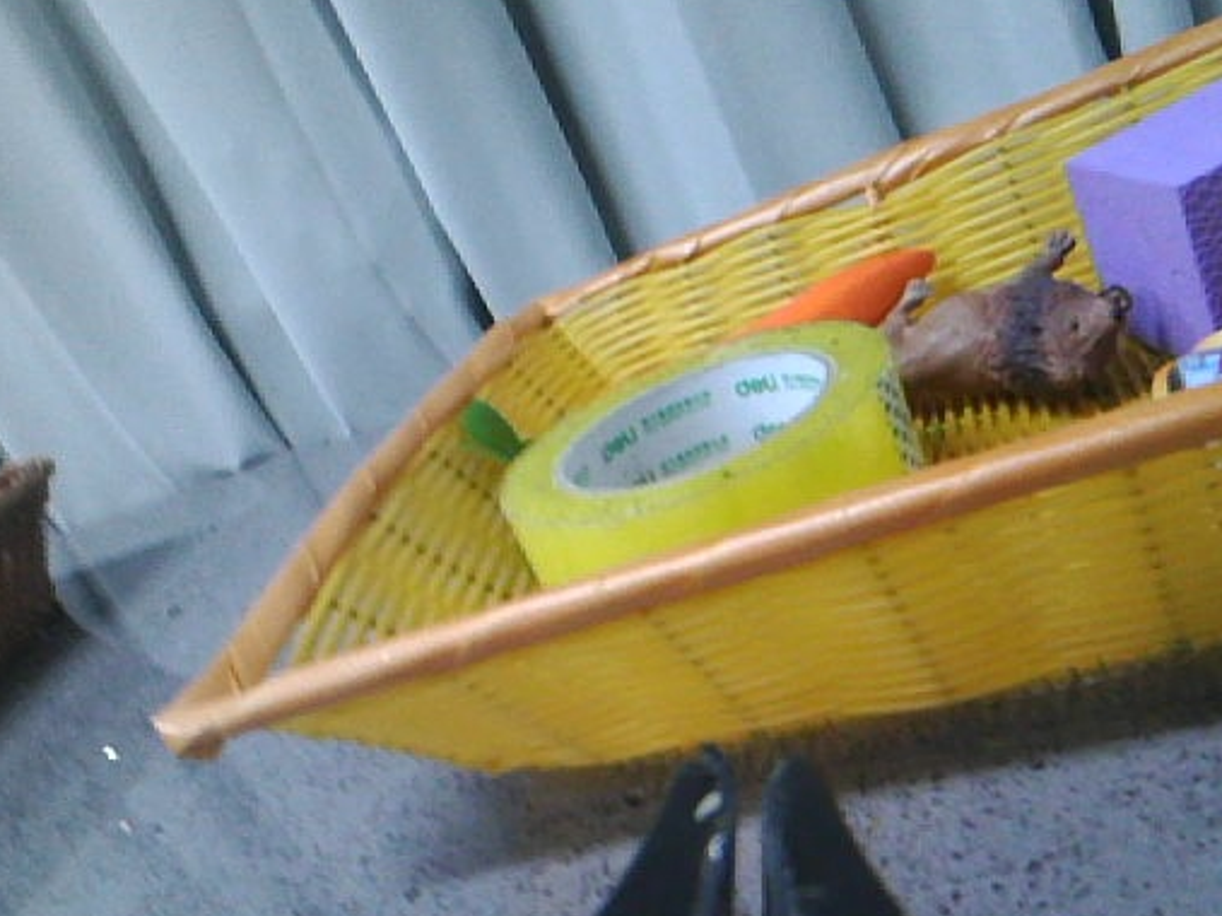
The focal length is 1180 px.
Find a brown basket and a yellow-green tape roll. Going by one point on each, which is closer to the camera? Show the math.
Brown basket: at (3, 589), depth: about 54.1 cm
Yellow-green tape roll: at (827, 425), depth: about 27.7 cm
Compare the depths: 27.7 < 54.1
Closer to the camera: yellow-green tape roll
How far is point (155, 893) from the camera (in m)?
0.33
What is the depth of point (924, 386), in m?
0.38
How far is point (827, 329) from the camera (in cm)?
33.8
